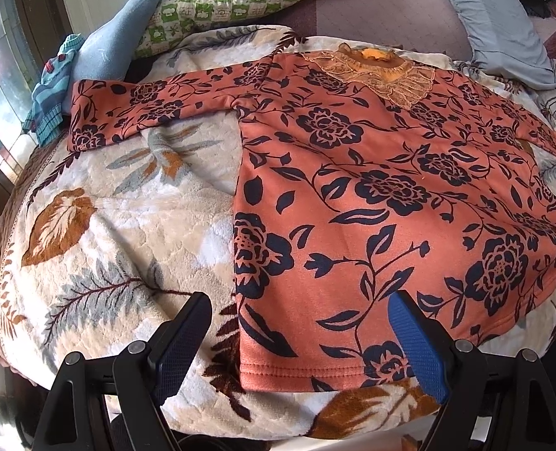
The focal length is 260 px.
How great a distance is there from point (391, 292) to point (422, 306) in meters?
0.030

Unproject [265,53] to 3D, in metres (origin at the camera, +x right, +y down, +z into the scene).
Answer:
(-0.032, -0.357, 0.452)

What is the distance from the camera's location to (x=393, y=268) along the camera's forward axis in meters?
0.197

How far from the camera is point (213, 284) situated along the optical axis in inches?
8.47

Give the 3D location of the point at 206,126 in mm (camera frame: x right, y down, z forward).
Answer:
(-100, -134, 328)

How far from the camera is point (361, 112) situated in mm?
315

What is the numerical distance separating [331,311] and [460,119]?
39.7cm

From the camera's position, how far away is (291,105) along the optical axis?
32.6 centimetres

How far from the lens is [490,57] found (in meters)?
0.374

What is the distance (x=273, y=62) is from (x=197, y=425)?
1.699 ft

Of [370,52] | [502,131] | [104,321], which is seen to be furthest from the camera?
[370,52]

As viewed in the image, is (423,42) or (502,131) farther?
(423,42)

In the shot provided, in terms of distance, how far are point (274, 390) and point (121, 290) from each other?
16.7 centimetres

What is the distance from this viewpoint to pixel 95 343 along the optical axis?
0.189m

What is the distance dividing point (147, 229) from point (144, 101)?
269 millimetres

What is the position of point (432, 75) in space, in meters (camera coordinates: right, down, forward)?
(0.307, -0.307, 0.391)

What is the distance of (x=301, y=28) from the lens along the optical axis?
1.692 feet

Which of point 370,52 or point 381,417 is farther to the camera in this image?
point 370,52

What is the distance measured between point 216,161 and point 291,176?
10.3cm

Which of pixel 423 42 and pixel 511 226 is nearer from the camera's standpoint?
pixel 511 226

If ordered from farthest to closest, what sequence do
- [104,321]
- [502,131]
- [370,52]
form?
[370,52] > [502,131] > [104,321]

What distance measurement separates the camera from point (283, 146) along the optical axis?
261mm

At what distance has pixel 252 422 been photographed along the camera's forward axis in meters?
0.173
